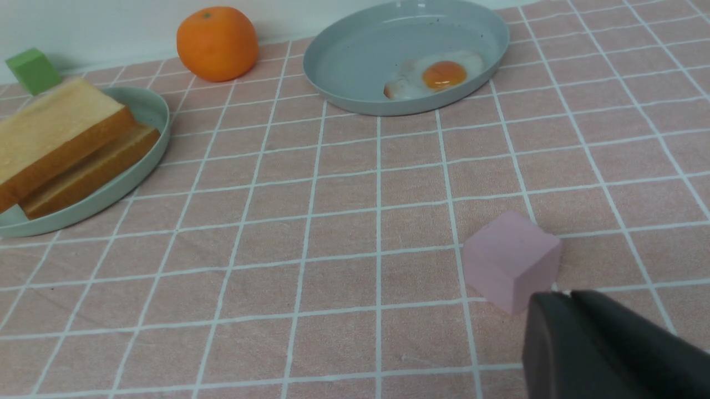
Give me the width of the pink block, please. Measure in inches. Digits only. 1.9
